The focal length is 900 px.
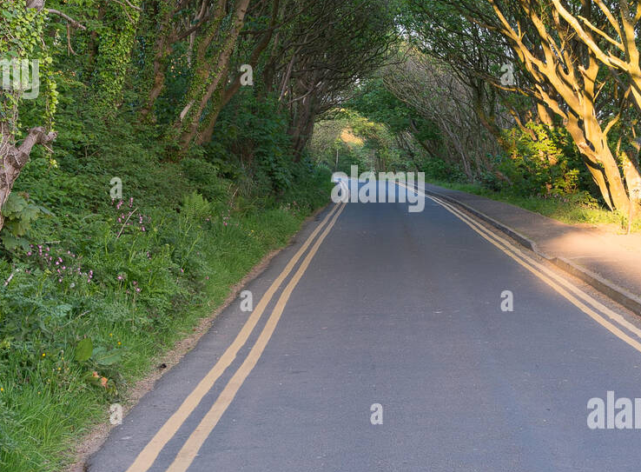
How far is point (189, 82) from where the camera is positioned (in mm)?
21558

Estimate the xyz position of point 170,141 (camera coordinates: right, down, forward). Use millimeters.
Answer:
(-3151, -2003, 19242)

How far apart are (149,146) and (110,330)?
10070 mm

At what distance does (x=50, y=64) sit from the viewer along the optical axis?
9847 mm

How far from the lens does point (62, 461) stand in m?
6.09

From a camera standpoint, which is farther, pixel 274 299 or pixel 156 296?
pixel 274 299

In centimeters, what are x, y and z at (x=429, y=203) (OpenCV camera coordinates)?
(516, -152, 4228)

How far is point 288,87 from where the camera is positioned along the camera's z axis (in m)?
39.0

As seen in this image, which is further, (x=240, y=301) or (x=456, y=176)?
(x=456, y=176)

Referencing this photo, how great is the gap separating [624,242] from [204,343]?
12.8 metres

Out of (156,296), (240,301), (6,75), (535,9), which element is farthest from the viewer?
(535,9)

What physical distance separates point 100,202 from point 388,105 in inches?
2125

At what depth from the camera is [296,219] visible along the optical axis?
27395 mm

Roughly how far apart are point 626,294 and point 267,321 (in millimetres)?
5045

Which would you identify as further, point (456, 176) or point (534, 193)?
point (456, 176)

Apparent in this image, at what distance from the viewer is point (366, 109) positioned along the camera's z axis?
6816 centimetres

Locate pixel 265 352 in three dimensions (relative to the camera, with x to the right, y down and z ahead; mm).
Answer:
(-567, 1207, 9409)

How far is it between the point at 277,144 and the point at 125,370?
22772 millimetres

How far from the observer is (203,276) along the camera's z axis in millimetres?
12910

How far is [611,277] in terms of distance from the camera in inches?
553

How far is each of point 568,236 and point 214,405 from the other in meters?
16.0

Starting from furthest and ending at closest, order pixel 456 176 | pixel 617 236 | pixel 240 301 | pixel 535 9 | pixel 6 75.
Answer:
pixel 456 176 > pixel 535 9 > pixel 617 236 > pixel 240 301 > pixel 6 75

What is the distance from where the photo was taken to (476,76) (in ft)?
125
